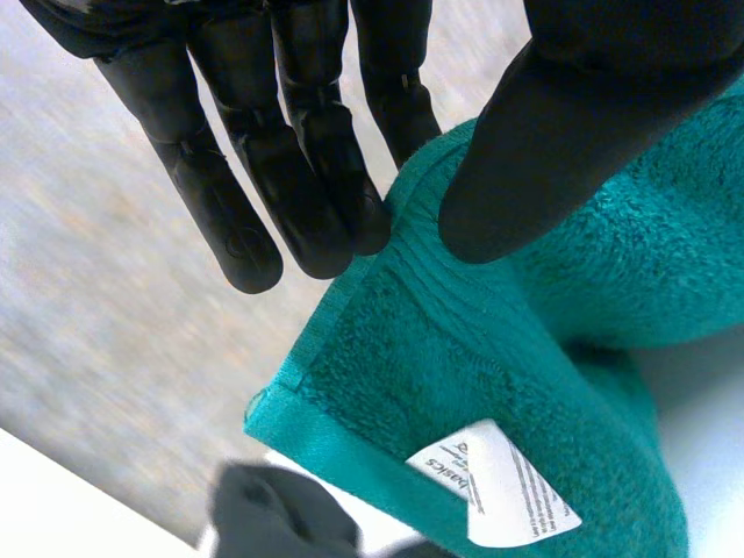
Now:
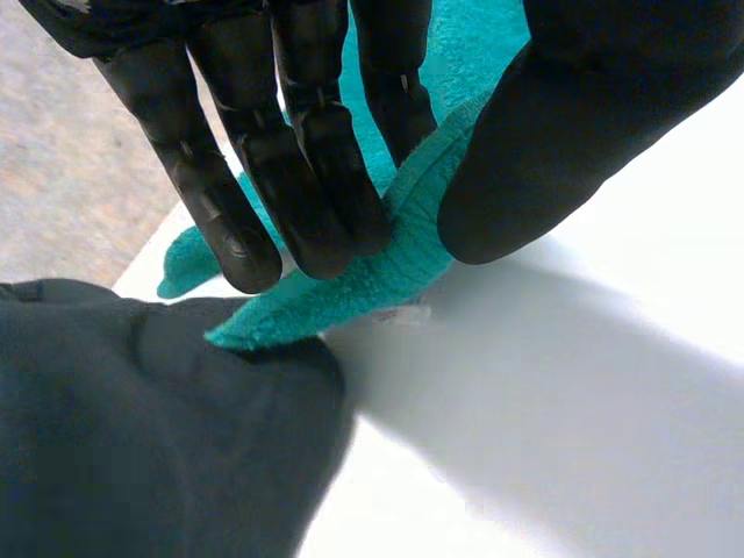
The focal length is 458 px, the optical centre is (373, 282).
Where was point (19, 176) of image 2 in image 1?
[232, 352]
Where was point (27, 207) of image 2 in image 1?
[233, 375]
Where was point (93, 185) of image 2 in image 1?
[280, 358]
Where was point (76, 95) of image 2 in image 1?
[280, 293]
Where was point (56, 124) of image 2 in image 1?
[263, 314]
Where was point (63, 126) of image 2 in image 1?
[268, 315]
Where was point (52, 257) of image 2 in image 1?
[243, 414]
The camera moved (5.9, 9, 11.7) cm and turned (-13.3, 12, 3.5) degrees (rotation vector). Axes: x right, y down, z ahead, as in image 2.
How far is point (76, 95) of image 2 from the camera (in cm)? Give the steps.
In image 1: (280, 293)
Lens distortion: small
Corrected for the turn = (280, 293) rotated by (13.3, -12, -3.5) degrees = (168, 191)
Disparity in y = 191 - 95 = 96 px
Pixels from centre = 191 - 282 = -91 px
Depth = (focal length * move down - pixels from centre * move ahead) / disparity = (458 * 9 - (-91) * 11.7) / 96 = (4122 - (-1064.7)) / 96 = 5186.7 / 96 = 54.0 cm
